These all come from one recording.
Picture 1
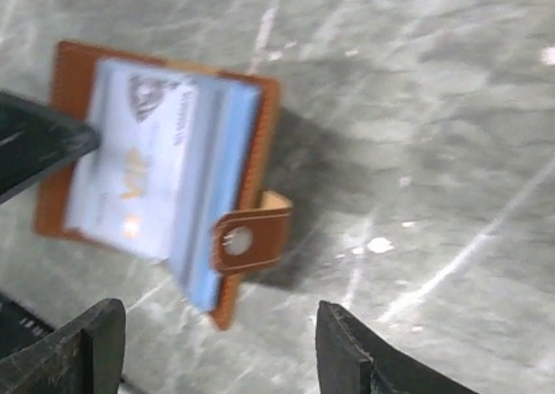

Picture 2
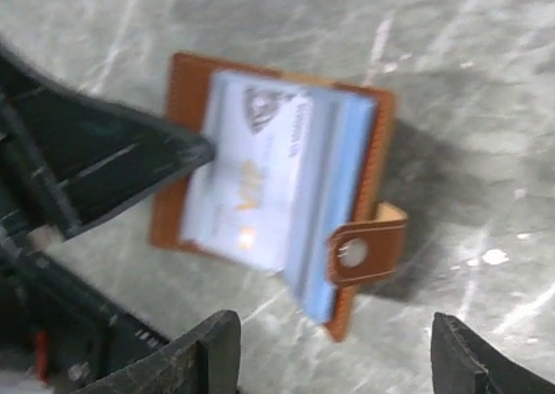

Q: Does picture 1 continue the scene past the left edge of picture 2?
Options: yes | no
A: no
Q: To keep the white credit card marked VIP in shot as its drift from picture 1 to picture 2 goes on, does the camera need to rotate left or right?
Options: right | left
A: right
